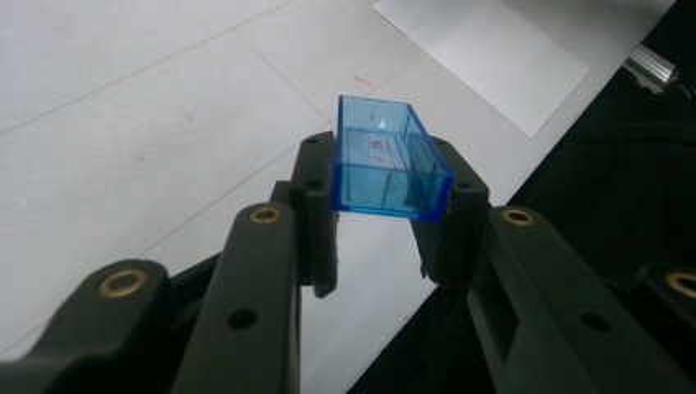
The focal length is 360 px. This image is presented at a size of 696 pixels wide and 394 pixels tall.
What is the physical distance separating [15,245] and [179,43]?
5.44 inches

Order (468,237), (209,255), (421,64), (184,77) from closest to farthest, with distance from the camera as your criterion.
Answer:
(468,237), (209,255), (184,77), (421,64)

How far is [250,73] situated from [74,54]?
9.6 cm

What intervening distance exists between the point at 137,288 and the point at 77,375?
0.017 m

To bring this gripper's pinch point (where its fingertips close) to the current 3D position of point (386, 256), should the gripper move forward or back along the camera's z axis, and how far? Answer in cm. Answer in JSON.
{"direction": "forward", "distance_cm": 7.9}

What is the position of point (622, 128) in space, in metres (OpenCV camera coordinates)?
(0.210, -0.052, 0.270)

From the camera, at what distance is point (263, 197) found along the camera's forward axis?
0.187 metres

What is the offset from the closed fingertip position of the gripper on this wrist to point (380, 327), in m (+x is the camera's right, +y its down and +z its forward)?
(0.011, 0.067, 0.063)

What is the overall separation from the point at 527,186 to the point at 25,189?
0.913ft

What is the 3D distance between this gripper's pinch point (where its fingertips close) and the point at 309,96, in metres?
0.130

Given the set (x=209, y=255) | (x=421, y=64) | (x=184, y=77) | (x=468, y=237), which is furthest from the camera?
(x=421, y=64)

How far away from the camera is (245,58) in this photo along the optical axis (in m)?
0.223

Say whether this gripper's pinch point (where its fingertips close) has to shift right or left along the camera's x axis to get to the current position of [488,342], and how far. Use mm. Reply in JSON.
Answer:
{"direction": "right", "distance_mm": 27}

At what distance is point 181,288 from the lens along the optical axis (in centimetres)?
7.4

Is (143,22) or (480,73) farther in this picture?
(480,73)

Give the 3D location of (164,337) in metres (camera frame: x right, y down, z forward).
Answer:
(-0.032, 0.025, 0.062)

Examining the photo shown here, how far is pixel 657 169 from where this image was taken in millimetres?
236

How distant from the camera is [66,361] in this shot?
0.045 metres

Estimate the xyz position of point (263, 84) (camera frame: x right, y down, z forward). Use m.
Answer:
(-0.052, -0.069, 0.217)

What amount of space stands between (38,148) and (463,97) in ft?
0.810

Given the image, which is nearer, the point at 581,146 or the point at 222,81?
the point at 222,81

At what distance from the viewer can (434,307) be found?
183 millimetres

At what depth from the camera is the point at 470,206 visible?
0.090 m

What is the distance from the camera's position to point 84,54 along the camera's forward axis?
0.659ft

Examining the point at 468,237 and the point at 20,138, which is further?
the point at 20,138

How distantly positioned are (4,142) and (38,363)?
0.187 metres

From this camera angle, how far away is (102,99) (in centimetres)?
19.2
